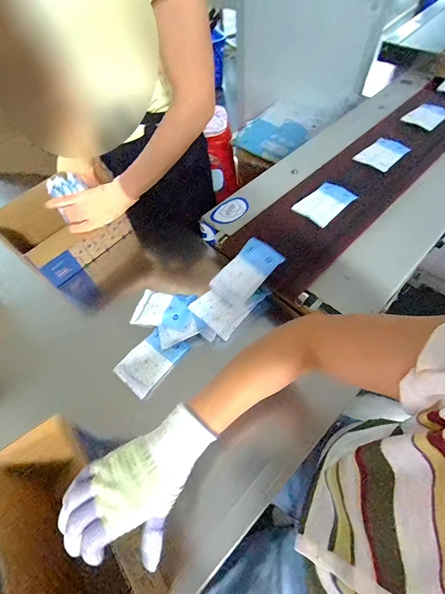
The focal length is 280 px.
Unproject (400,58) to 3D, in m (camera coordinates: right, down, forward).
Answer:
(0.570, -0.764, 0.911)

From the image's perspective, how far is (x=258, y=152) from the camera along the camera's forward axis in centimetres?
118.6

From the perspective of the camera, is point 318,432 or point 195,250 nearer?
point 318,432

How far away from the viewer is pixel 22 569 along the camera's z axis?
296mm

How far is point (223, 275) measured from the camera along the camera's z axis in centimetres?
56.8

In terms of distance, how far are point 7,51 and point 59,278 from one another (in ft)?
2.08

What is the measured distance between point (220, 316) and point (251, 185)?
2.684ft

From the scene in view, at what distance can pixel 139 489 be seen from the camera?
28.9 centimetres

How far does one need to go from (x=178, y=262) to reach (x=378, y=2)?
1.02 m

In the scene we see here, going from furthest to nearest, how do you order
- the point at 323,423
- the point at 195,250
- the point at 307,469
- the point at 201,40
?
1. the point at 195,250
2. the point at 323,423
3. the point at 307,469
4. the point at 201,40

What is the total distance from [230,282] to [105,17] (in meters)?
0.44

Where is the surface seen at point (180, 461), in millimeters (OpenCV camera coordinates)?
(-46, 182, 314)

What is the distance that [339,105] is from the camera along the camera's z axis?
106.9 cm

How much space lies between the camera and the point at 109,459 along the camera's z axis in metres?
0.31

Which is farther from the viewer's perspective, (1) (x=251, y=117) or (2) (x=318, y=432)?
(1) (x=251, y=117)

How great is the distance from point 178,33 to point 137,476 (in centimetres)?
57.9

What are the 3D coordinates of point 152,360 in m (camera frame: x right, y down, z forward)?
(-0.134, 0.122, 0.549)

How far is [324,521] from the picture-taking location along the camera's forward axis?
0.40 m

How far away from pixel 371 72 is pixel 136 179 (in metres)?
1.17

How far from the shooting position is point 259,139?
119.2 centimetres

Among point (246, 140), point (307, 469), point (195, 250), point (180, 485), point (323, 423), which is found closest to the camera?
point (180, 485)

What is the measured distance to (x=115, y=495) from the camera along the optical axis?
28.1 centimetres

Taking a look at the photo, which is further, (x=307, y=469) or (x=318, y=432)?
(x=318, y=432)
